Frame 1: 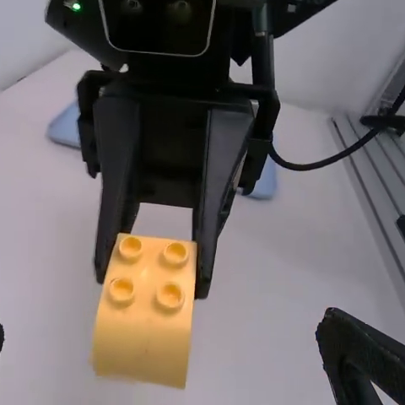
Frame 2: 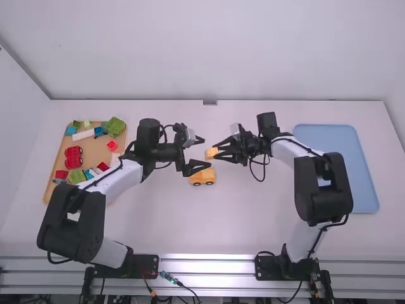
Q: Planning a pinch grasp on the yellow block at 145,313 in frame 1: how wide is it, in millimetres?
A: That'd be about 30 millimetres.
